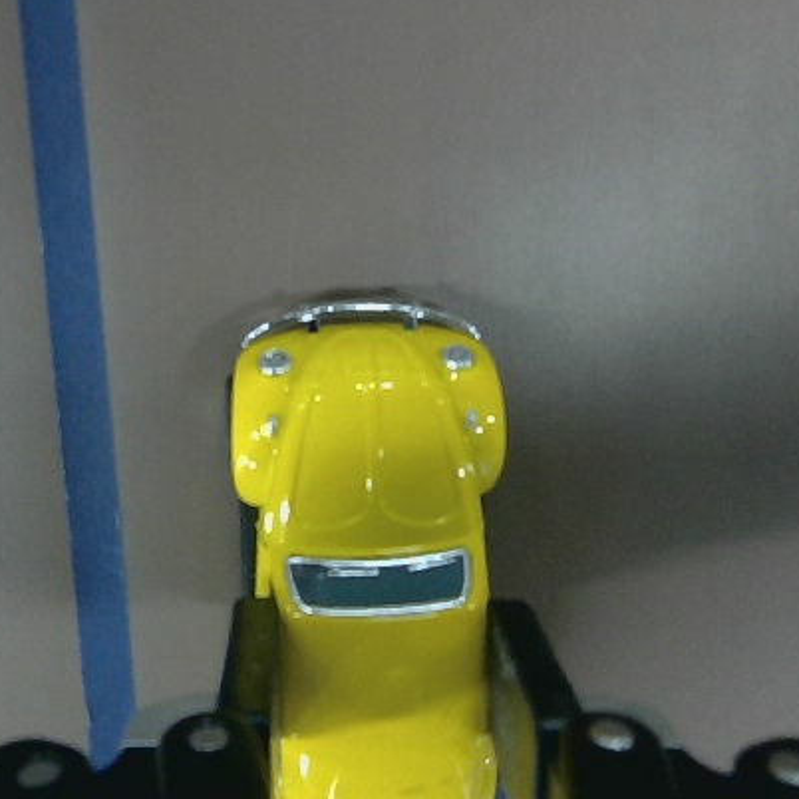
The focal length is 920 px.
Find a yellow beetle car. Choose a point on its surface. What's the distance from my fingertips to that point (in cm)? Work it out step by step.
Where the fingertips would meet: pixel (381, 656), depth ≈ 16.0 cm
Yellow beetle car: pixel (368, 420), depth ≈ 14.6 cm
Forward = object depth − fingertip depth = 14.6 − 16.0 = -1.4 cm
Right of the fingertips ≈ -0.3 cm
Down from the fingertips ≈ -4.2 cm
Straight-line distance = √(forward² + right² + down²) = √((-1.4)² + (-0.3)² + (-4.2)²) = 4.4 cm
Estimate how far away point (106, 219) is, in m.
0.168
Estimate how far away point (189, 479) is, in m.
0.177
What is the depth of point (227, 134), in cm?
16.6
